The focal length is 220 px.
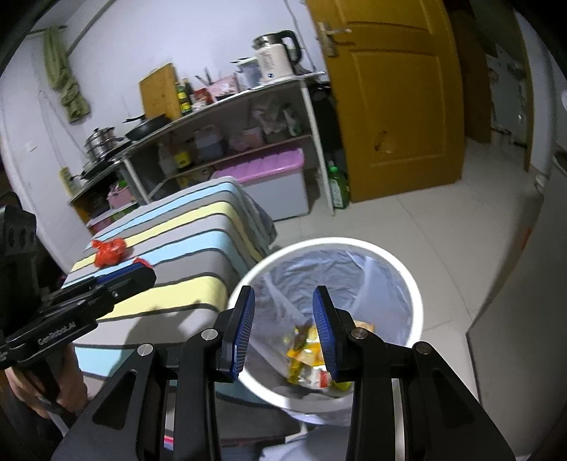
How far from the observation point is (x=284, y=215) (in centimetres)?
120.6

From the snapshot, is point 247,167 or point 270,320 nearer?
point 270,320

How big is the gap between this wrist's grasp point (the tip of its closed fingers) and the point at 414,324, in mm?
157

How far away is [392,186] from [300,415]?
1.197 meters

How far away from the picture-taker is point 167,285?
277mm

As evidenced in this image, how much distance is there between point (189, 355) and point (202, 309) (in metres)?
0.182

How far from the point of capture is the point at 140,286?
5.52 inches

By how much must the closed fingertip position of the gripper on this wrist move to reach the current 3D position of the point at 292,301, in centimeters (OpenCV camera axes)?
(1.7, 7.4, 24.2)

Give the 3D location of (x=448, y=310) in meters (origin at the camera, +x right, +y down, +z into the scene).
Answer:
(0.589, 0.256, 0.574)

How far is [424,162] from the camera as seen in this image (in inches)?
39.58

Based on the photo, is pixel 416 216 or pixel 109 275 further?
pixel 416 216

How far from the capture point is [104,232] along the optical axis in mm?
551

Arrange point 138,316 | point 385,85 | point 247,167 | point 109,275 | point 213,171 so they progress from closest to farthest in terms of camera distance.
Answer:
point 109,275 < point 138,316 < point 385,85 < point 247,167 < point 213,171

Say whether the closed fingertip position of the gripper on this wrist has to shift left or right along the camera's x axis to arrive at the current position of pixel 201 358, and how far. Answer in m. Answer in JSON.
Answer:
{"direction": "left", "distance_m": 0.029}

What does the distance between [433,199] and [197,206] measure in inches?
47.70

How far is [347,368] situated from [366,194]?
1198mm

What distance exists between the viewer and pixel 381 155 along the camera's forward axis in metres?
0.997

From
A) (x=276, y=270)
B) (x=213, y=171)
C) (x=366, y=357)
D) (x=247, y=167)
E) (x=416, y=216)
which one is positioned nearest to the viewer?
(x=366, y=357)

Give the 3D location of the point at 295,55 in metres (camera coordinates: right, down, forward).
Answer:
(0.053, -0.752, 0.665)

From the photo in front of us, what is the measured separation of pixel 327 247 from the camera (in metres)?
0.325

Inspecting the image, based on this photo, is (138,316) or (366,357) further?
(138,316)

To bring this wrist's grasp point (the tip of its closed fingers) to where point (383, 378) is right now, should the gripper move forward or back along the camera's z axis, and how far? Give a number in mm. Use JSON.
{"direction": "back", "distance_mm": 76}

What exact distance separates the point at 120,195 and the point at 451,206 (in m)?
1.921

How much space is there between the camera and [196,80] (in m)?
1.034

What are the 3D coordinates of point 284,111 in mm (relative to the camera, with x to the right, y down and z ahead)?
(10, -683, 1041)

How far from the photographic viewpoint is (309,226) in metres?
1.132

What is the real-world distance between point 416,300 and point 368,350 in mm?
184
